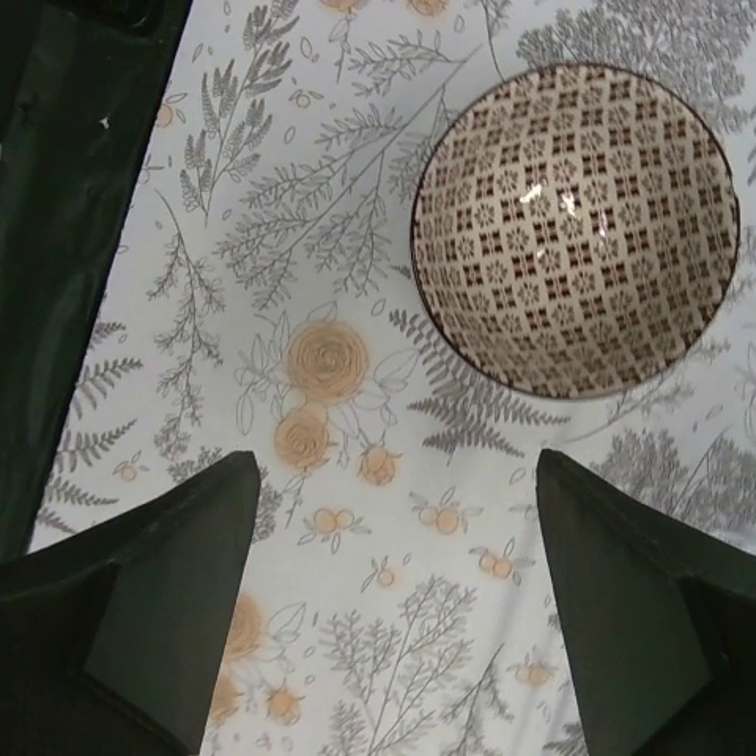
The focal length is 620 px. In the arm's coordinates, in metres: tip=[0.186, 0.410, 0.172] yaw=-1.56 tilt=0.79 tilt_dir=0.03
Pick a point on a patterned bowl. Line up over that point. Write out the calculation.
Patterned bowl: at (594, 311)
Going straight down, the gripper lands at: (406, 397)
Error right in the picture ~ 0.072 m
Error up in the picture ~ 0.039 m
Picture right, in the arm's axes = (cos(yaw), sin(yaw)) = (cos(-1.56), sin(-1.56)) = (0.011, -1.000)
Picture up, in the arm's axes = (-sin(yaw), cos(yaw)) = (1.000, 0.011)
Move = error right * picture right + error up * picture up = 0.072 * (0.011, -1.000) + 0.039 * (1.000, 0.011) = (0.040, -0.072) m
New position = tip + move = (0.186, 0.410) + (0.040, -0.072) = (0.226, 0.338) m
Length of the move = sqrt(0.040**2 + (-0.072)**2) = 0.082 m
Lined up to begin with (within 0.02 m)? 0.082 >= 0.02, so no
